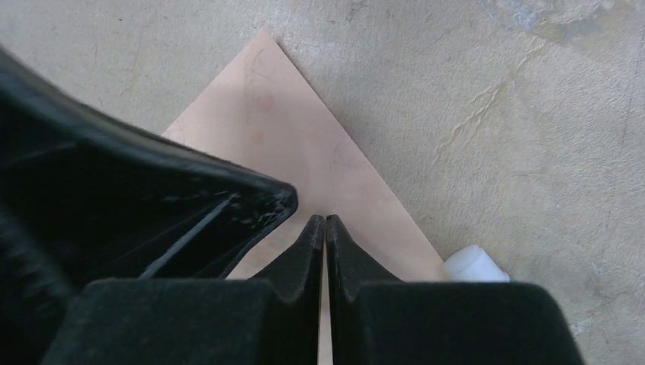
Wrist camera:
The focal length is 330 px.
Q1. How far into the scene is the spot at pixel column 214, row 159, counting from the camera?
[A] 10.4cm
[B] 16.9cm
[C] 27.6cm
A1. [A] 10.4cm

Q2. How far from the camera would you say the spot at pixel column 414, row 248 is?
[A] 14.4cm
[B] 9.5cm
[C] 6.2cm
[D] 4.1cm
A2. [A] 14.4cm

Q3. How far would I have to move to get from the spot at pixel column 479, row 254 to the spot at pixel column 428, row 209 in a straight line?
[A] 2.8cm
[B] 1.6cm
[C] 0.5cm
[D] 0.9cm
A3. [A] 2.8cm

